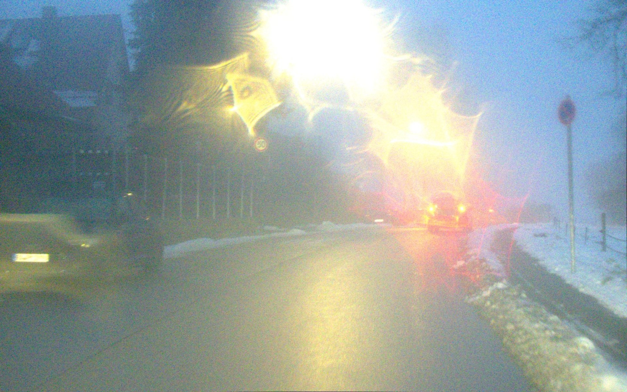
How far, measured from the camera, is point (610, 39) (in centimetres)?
1373

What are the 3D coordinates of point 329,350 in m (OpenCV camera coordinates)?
(0.17, 1.45, 10.31)

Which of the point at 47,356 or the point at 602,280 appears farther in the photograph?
the point at 602,280

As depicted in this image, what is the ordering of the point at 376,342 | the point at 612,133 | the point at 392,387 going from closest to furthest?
the point at 392,387
the point at 376,342
the point at 612,133

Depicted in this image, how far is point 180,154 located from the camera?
42592 millimetres

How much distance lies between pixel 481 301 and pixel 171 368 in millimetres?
6233

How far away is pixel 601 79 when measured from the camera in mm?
16776

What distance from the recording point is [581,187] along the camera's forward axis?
16.9m

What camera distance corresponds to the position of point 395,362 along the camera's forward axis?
955 centimetres

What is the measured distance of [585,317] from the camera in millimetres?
11874

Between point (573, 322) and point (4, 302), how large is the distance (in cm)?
724

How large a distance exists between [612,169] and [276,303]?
581 cm

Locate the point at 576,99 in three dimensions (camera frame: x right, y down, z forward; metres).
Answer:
(4.04, -1.39, 17.00)

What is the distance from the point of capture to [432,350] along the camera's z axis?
10.1 meters

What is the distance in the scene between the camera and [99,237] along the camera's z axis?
643 inches

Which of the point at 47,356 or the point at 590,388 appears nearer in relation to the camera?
the point at 590,388

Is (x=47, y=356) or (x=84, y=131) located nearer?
(x=47, y=356)

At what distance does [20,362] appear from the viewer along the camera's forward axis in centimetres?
963

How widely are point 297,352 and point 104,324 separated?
3128 millimetres

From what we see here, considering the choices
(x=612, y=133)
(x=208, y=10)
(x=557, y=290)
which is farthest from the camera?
(x=208, y=10)

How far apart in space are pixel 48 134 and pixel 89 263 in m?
24.9

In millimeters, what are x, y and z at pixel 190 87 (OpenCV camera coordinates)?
(-4602, -3959, 42460)

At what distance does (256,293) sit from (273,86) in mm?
28368
